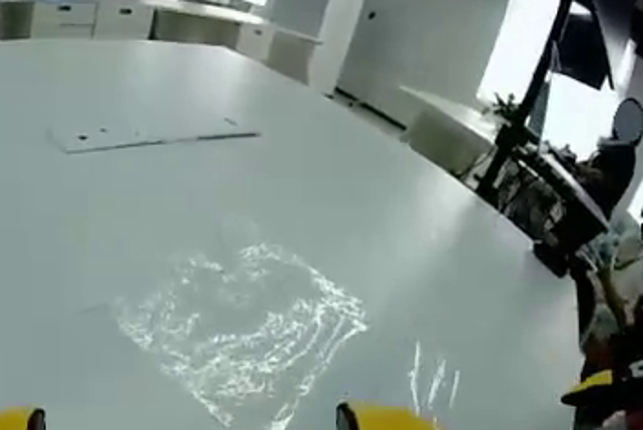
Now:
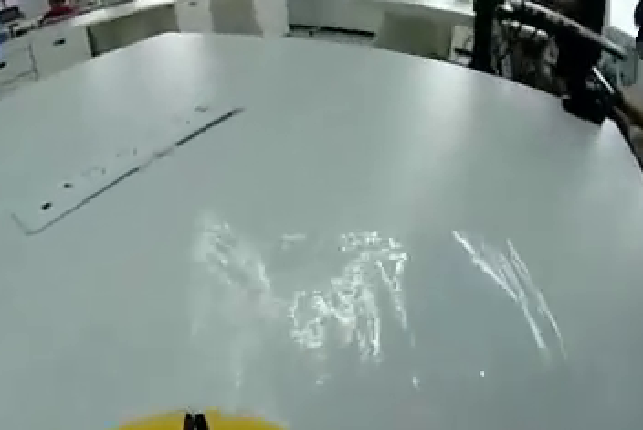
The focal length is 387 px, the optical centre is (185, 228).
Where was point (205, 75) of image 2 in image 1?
[242, 96]
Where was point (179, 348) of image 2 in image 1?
[149, 271]
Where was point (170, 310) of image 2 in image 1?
[151, 245]
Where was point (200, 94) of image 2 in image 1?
[232, 108]
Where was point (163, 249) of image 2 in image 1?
[161, 205]
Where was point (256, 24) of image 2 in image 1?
[306, 74]
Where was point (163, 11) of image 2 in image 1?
[229, 26]
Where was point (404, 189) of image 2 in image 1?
[359, 243]
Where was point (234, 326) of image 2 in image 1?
[194, 274]
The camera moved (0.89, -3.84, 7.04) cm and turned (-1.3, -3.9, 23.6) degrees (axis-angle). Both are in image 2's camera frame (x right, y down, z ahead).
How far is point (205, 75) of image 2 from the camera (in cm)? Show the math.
Match in image 1: (242, 96)
Lens distortion: too large to triangulate
Depth by eye ≈ 61.3 cm
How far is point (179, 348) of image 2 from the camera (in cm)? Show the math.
Match in image 1: (149, 271)
Lens distortion: small
With the camera's turn undone = (149, 271) rotated by (1.3, 3.9, -23.6) degrees = (193, 268)
Disparity in y = 268 − 348 = -80 px
Pixels from centre = 268 − 228 = 40 px
Depth = (focal length × move down − pixels from centre × move ahead) / disparity = (387 × (-3.84) − 40 × 7.04) / (-80) = (-1486.08 − 281.6) / (-80) = -1767.68 / (-80) = 22.1 cm
